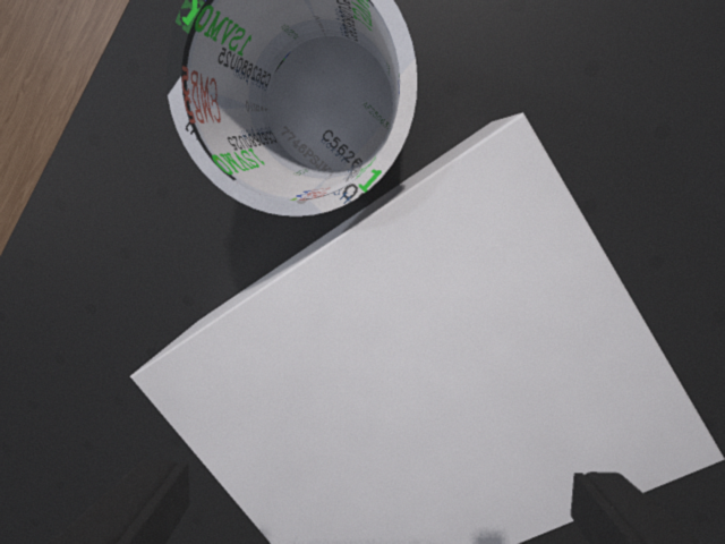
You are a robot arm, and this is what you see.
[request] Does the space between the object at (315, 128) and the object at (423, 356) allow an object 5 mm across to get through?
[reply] Yes.
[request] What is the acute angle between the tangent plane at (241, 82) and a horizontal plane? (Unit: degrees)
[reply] 85
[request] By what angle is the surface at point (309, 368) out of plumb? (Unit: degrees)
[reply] 90
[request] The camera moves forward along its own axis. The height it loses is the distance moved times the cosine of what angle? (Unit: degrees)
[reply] 17
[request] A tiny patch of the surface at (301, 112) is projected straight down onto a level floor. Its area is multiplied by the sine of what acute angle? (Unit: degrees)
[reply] 90
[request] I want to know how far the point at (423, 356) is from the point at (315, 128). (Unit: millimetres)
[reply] 108
